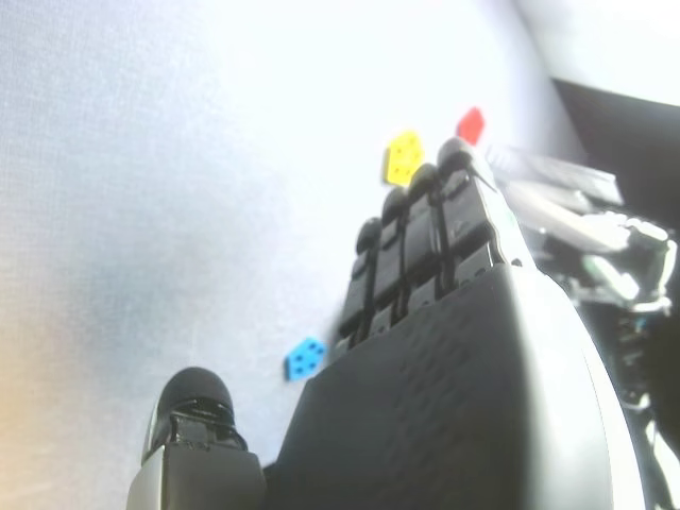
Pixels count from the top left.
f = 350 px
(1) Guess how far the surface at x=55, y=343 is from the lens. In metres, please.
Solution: 0.204
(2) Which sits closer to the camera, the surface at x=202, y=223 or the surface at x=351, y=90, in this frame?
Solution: surface at x=202, y=223
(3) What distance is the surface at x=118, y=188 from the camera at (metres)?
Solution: 0.195
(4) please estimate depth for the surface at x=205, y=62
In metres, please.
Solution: 0.199
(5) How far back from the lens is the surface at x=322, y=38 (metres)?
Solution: 0.244
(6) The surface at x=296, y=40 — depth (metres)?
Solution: 0.231
